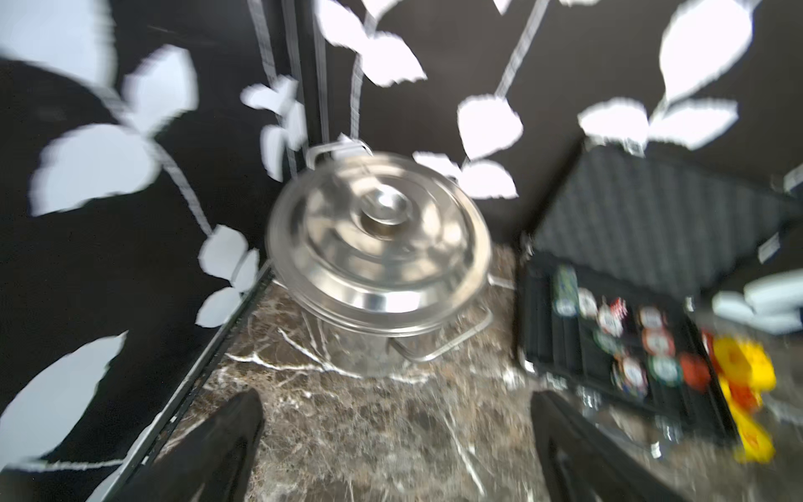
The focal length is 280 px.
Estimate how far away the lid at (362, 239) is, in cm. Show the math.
Actual size ≈ 25.4 cm
Edges: (270, 220), (488, 267)
Size in pixels = √((488 - 270)² + (267 - 220)²) = 223 px
Distance = focal length × actual size / size in pixels = 280 × 25.4 / 223 = 31.9 cm
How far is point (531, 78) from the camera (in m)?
0.393
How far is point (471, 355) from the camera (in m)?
0.427
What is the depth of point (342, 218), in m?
0.321
